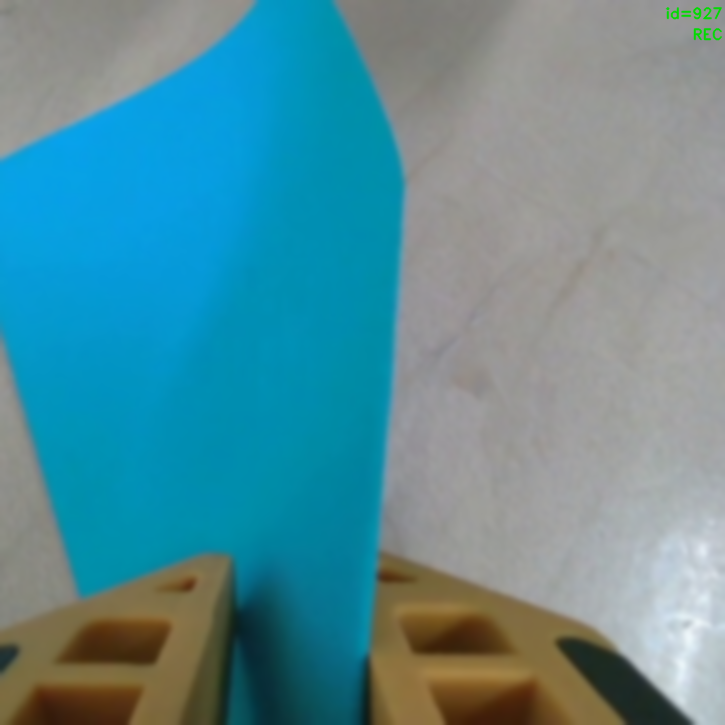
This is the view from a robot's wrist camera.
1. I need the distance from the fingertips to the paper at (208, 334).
Around 51 millimeters, I'd say.
